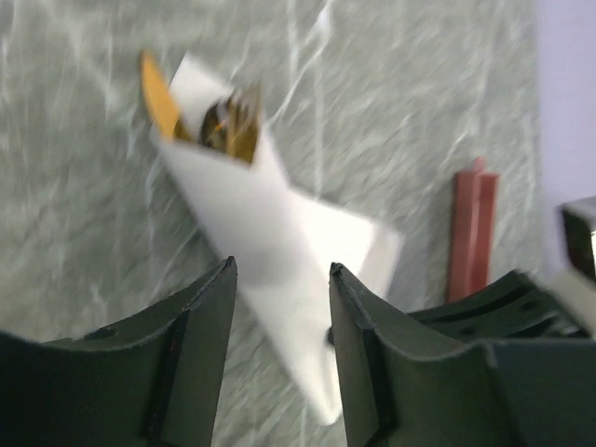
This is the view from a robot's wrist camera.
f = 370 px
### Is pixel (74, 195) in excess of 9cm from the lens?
yes

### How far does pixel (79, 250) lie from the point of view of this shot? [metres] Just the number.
0.154

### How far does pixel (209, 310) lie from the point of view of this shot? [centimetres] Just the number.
10.7

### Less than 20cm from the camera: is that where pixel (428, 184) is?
no

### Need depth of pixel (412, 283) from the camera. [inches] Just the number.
12.5

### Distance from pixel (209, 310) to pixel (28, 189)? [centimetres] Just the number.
9.5

